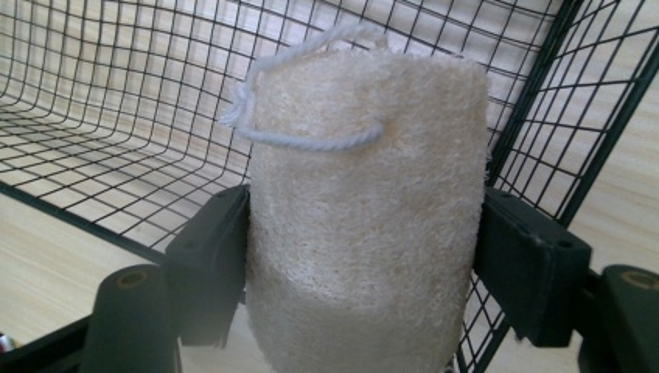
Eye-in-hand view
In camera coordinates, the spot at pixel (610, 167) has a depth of 0.153 meters.
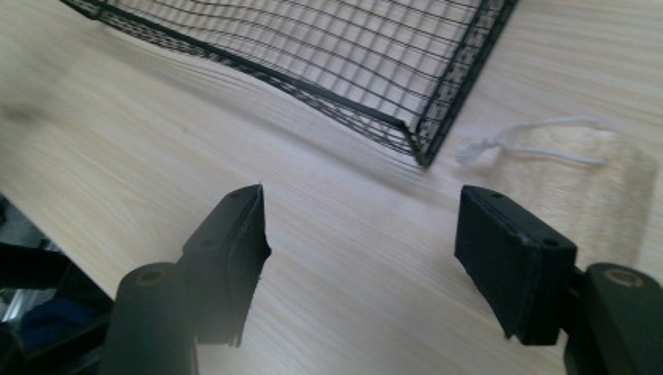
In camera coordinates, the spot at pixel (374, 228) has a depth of 0.212 meters.
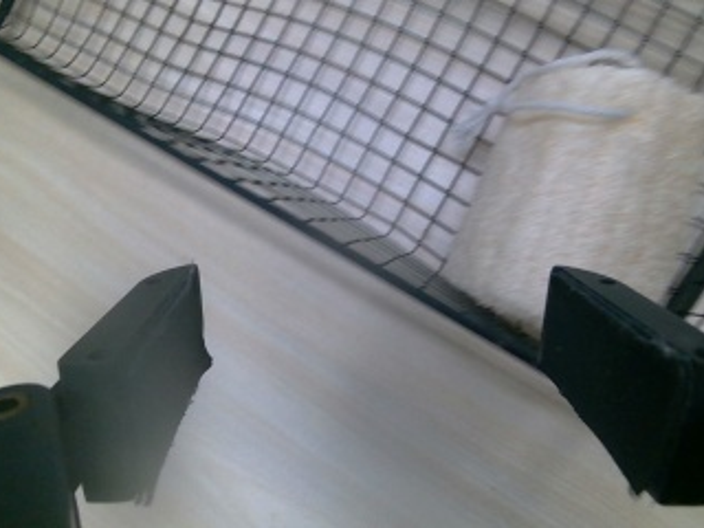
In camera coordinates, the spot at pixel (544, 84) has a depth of 0.144 meters.
